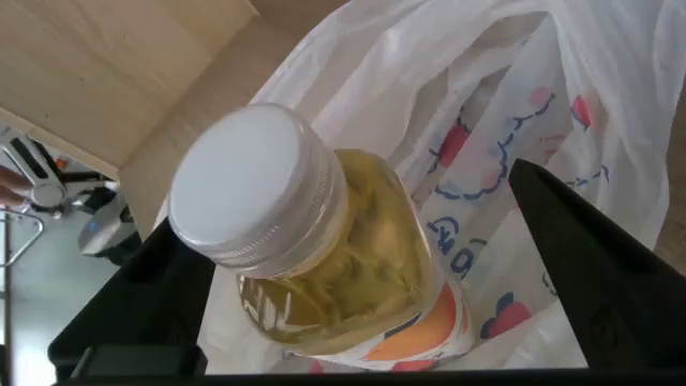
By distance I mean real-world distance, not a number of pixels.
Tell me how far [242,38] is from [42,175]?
1376 mm

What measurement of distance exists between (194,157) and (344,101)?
0.626 feet

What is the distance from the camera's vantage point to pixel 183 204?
75 millimetres

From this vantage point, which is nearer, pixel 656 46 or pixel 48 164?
pixel 656 46

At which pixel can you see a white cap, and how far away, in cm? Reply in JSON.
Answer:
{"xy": [249, 182], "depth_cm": 7.1}

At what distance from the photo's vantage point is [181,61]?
1.691 ft

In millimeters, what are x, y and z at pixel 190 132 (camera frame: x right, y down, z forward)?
(-207, -80, 475)

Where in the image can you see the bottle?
(354, 290)

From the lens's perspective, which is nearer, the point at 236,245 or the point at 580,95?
the point at 236,245

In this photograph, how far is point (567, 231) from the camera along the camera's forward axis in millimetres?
87

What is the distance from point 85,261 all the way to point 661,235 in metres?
2.26

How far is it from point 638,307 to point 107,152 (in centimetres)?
62.0

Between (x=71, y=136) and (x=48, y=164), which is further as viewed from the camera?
(x=48, y=164)

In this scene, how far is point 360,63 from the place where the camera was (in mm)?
250

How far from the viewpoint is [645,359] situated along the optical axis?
0.213 ft

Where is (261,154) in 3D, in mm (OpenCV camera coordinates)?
(-17, -7, 72)

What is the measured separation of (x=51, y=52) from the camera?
43.1 centimetres

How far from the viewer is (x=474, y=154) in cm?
24.6

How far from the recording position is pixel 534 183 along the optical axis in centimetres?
10.1
